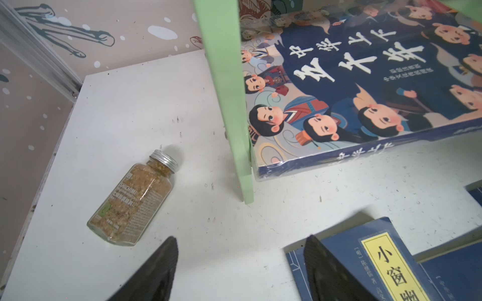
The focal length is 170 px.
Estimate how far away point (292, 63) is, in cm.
15.3
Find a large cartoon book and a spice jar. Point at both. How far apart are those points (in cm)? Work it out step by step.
Large cartoon book: pixel (364, 73), depth ≈ 13.9 cm
Spice jar: pixel (121, 218), depth ≈ 20.1 cm
Offset across the image ≈ 27.8 cm
Depth offset = 20.1 - 13.9 = 6.2 cm
Total distance = √(offset across the image² + depth offset²) = √(27.8² + 6.2²) = 28.5 cm
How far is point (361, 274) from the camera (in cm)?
18.5
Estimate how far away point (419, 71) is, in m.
0.135
